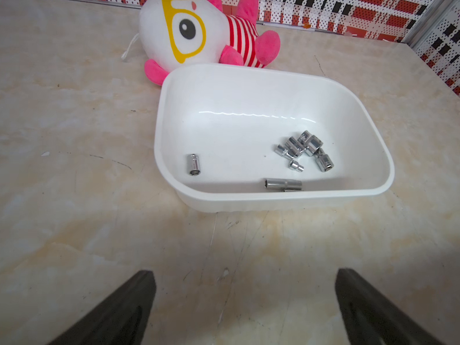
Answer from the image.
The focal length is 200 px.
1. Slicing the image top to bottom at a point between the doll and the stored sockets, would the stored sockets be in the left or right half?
right
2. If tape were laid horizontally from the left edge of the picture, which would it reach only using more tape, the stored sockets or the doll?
the stored sockets
